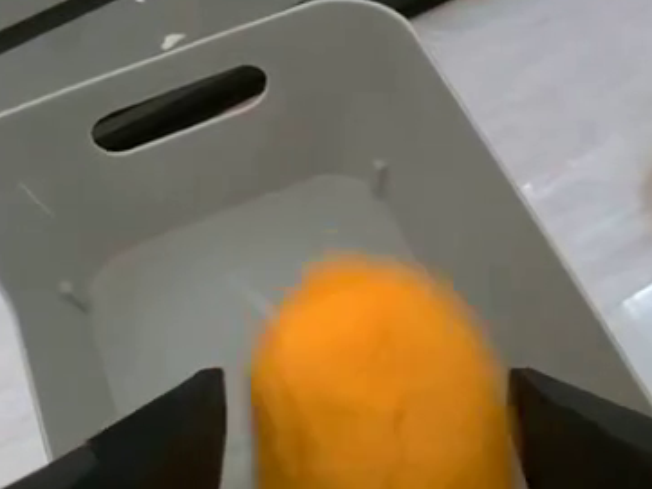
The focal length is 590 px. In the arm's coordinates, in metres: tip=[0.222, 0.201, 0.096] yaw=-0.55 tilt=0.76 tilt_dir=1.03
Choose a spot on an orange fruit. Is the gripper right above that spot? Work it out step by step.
Orange fruit: pixel (385, 437)
Spot straight below the gripper: (368, 405)
Offset right in the picture ≈ 0.003 m
Offset up in the picture ≈ -0.005 m
Picture right, in the arm's axes = (cos(yaw), sin(yaw)) = (cos(-0.55), sin(-0.55)) = (0.853, -0.523)
Picture up, in the arm's axes = (-sin(yaw), cos(yaw)) = (0.523, 0.853)
Move = offset right × picture right + offset up × picture up = 0.003 × (0.853, -0.523) + (-0.005) × (0.523, 0.853) = (0.000, -0.006) m
New position = tip + move = (0.222, 0.201) + (0.000, -0.006) = (0.222, 0.195) m
Distance to move = √(0.000² + (-0.006)²) = 0.006 m
Lined up (within 0.02 m)? 0.006 < 0.02, so yes
